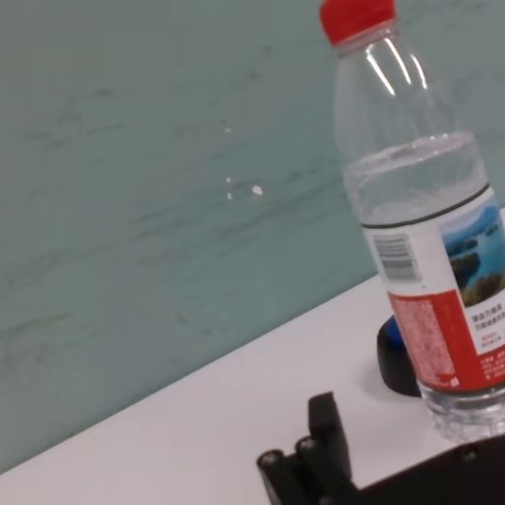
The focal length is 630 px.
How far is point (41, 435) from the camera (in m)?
0.512
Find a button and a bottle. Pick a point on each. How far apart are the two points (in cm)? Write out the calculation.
Button: pixel (391, 352), depth ~ 39.7 cm
Bottle: pixel (439, 221), depth ~ 27.8 cm
Offset in the image plane ~ 7.5 cm
Depth offset = 39.7 - 27.8 = 11.9 cm
Straight-line distance = sqrt(offset in the image plane**2 + depth offset**2) = sqrt(7.5**2 + 11.9**2) = 14.1 cm
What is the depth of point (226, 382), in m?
0.510
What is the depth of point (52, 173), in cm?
49.0
